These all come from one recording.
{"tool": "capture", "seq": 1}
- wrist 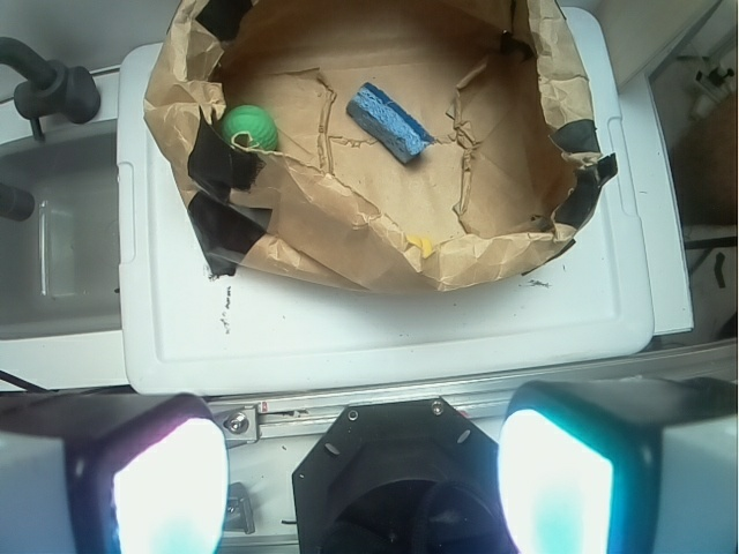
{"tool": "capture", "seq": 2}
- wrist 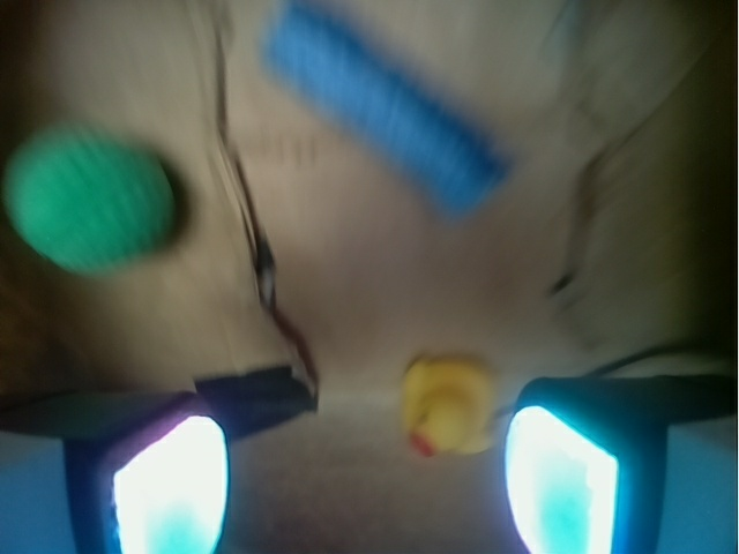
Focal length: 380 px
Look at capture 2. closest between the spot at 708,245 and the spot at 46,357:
spot at 708,245
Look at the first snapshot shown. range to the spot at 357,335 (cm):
28.8
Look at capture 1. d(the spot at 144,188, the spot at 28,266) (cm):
12.5
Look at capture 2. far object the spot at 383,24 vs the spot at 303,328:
spot at 303,328
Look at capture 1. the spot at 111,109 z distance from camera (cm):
31.3
